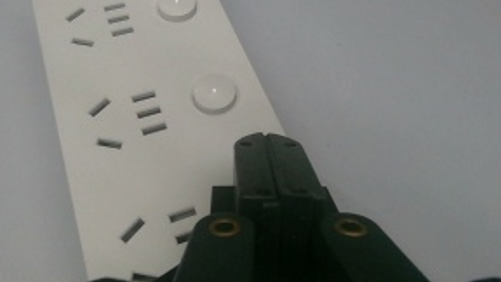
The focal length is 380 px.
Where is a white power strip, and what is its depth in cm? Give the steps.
Location: (155, 91)
Edges: (58, 124), (258, 83)
Size in pixels = sqrt((258 - 58)^2 + (124 - 83)^2) = 204 px
Actual size ≈ 6.5 cm
Distance = focal length * actual size / size in pixels = 380 * 6.5 / 204 = 12.1 cm
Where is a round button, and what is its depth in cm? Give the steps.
Location: (214, 89)
Edges: (192, 94), (235, 94)
Size in pixels = 235 - 192 = 43 px
Actual size ≈ 1.4 cm
Distance = focal length * actual size / size in pixels = 380 * 1.4 / 43 = 12.4 cm
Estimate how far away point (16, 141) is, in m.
0.147
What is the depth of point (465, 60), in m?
0.180
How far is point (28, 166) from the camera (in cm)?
14.3
